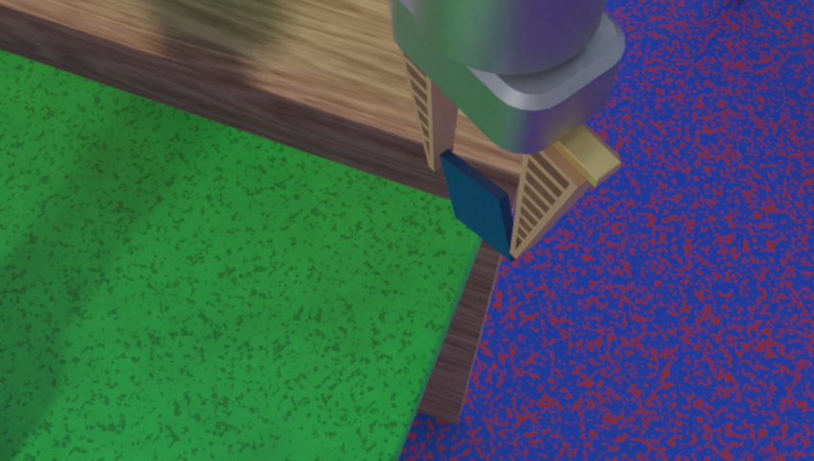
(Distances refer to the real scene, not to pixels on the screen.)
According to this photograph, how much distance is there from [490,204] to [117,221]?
11.14 inches

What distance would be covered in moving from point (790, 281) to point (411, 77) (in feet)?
3.389

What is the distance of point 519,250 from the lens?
46.5 centimetres

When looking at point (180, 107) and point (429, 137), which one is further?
point (180, 107)

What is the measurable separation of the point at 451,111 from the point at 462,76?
11.3 cm

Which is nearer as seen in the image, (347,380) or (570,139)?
(570,139)

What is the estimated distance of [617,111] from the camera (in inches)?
57.02

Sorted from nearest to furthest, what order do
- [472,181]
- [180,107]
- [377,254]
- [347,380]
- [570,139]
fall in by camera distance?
[570,139] < [472,181] < [347,380] < [377,254] < [180,107]

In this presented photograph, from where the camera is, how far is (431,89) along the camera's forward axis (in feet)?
1.419

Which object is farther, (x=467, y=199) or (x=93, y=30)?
(x=93, y=30)

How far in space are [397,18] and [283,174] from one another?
0.965ft

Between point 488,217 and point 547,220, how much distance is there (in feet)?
0.252

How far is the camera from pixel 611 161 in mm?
363

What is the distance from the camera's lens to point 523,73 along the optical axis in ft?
1.090

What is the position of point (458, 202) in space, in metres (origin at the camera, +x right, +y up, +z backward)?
(0.028, 0.015, -0.508)

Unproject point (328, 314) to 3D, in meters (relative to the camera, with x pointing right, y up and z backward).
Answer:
(-0.050, -0.054, -0.597)

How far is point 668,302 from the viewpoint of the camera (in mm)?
1292

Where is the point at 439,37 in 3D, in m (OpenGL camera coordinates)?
(0.011, 0.069, -0.332)

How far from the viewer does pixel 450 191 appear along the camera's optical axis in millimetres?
509

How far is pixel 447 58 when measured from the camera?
0.352 metres

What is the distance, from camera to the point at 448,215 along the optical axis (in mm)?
636

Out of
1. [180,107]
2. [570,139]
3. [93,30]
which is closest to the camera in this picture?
[570,139]

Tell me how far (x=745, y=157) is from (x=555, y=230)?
32.9 cm
